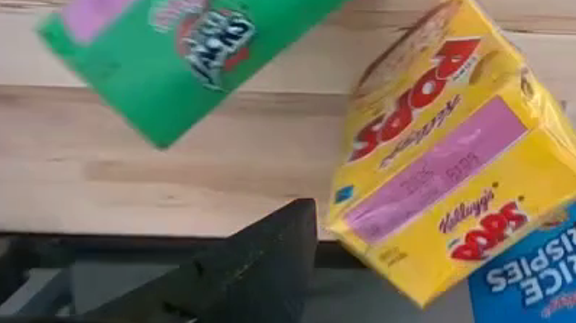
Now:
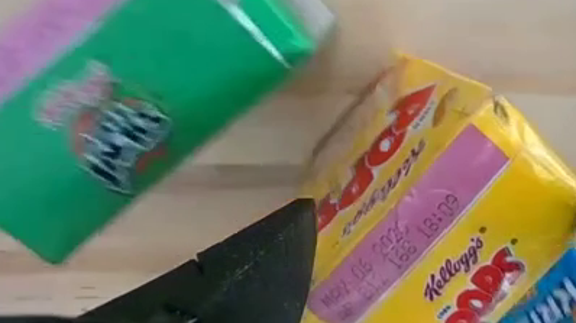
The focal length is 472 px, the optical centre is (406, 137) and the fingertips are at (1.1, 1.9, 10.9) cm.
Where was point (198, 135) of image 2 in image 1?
[276, 45]
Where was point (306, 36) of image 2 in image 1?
out of view
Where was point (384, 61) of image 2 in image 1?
out of view
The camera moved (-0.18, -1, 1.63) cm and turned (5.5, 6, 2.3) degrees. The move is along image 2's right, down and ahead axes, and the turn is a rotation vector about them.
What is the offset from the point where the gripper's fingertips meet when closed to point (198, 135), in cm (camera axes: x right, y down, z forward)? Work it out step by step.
Same point in image 1: (276, 45)
Lens distortion: small
Corrected for the turn = (276, 45) rotated by (-5.5, -6, -2.3) degrees = (220, 95)
Shift in y = 95 - 135 = -40 px
Pixels from centre = 95 - 137 = -42 px
Depth = (focal length × move down - pixels from centre × move ahead) / shift = (472 × (-1) - (-42) × 1.63) / (-40) = (-472 - (-68.46)) / (-40) = -403.54 / (-40) = 10.1 cm
Right of the camera = (x - centre x) × depth / focal length = (198 - 406) × 10.1 / 472 = -4.5 cm
Down from the camera = (y - centre y) × depth / focal length = (135 - 137) × 10.1 / 472 = 0.0 cm
From the fingertips = (right, down, depth) - fingertips = (-4.5, 0.0, 10.1) - (1.1, 1.9, 10.9) = (-5.6, -1.9, -0.8) cm
Would the fingertips close on that exact spot? no
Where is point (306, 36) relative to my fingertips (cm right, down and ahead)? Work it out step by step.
Same point in image 1: out of view, so can't triangulate
Estimated depth ≈ 9.4 cm
Right of the camera = (x - centre x) × depth / focal length = (306 - 406) × 9.4 / 472 = -2.0 cm
Down from the camera = (y - centre y) × depth / focal length = (36 - 137) × 9.4 / 472 = -2.0 cm
From the fingertips = (right, down, depth) - fingertips = (-2.0, -2.0, 9.4) - (1.1, 1.9, 10.9) = (-3.1, -3.9, -1.5) cm
Would the fingertips close on that exact spot? no
